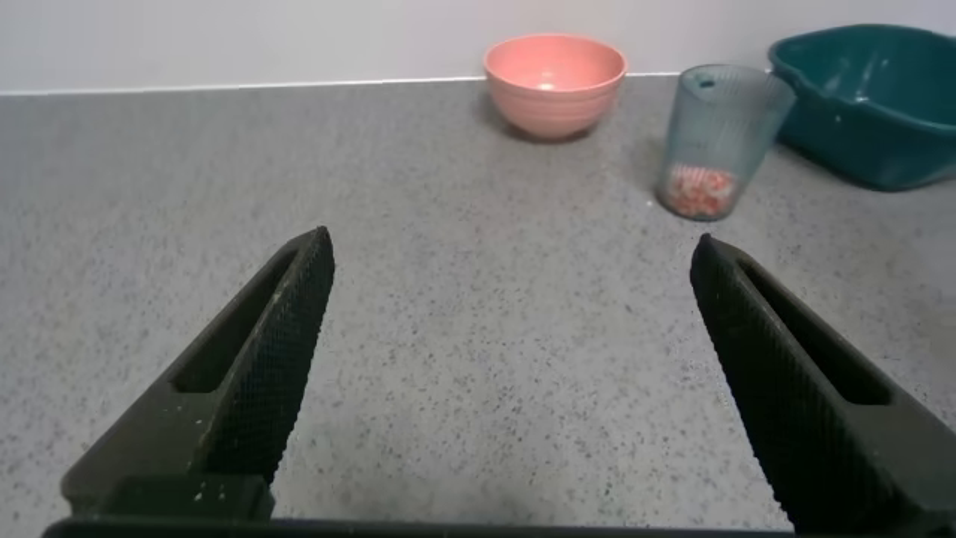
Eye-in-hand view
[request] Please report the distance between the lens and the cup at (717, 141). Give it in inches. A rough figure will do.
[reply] I'd estimate 14 inches.
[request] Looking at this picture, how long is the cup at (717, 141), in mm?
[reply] It measures roughly 127 millimetres.
